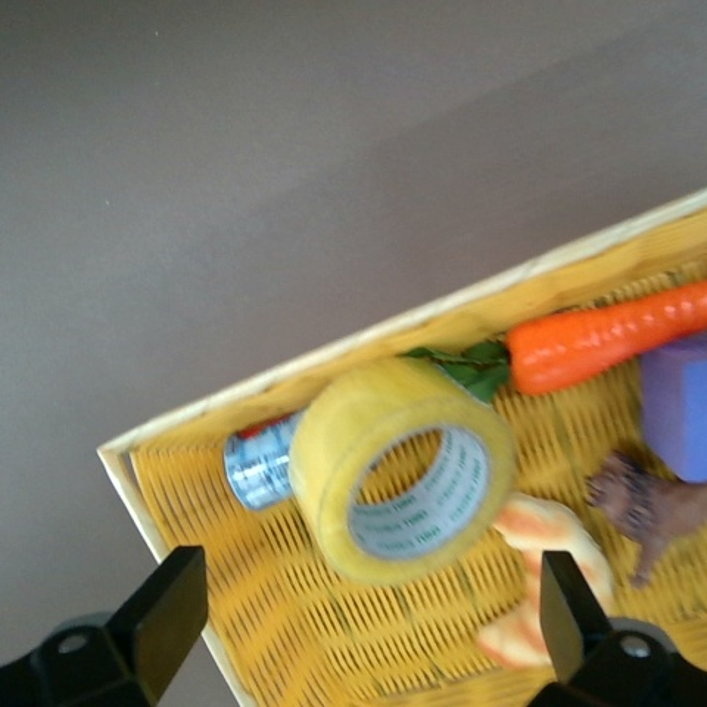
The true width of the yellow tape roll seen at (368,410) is 0.105 meters.
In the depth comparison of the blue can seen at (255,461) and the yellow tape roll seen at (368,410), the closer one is the yellow tape roll.
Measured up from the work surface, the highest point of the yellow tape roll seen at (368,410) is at 0.101 meters.
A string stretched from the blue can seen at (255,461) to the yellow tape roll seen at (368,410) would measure 0.085 meters.
